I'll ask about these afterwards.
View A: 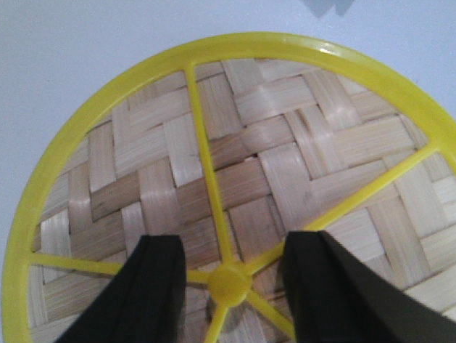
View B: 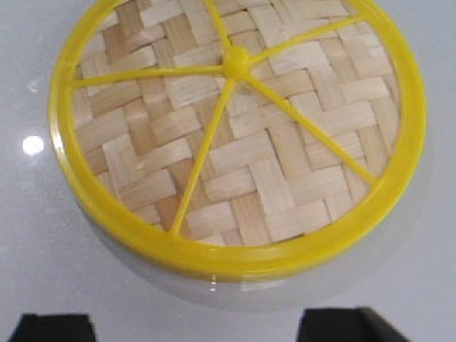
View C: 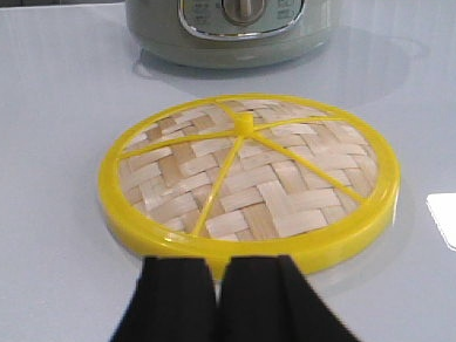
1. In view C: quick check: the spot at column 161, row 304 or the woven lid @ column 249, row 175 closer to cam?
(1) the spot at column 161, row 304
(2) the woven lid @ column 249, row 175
(1)
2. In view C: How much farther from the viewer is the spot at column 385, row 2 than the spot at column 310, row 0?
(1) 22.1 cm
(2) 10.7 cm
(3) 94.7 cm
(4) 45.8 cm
(1)
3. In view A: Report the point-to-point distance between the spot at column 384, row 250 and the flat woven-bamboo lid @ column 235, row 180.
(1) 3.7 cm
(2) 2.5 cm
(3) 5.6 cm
(3)
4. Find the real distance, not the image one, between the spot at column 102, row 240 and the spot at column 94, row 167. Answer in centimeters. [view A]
3.1 cm
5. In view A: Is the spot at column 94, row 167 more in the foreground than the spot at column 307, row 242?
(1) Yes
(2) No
(2)
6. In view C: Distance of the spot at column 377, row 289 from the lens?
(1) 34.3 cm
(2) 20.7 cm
(1)
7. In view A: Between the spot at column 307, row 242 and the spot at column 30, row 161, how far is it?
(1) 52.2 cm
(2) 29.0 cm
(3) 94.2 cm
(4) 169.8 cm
(2)
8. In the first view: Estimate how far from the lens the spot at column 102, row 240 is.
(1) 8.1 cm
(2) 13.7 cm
(2)
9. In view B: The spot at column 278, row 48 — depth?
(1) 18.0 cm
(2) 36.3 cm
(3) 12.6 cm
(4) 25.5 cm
(2)
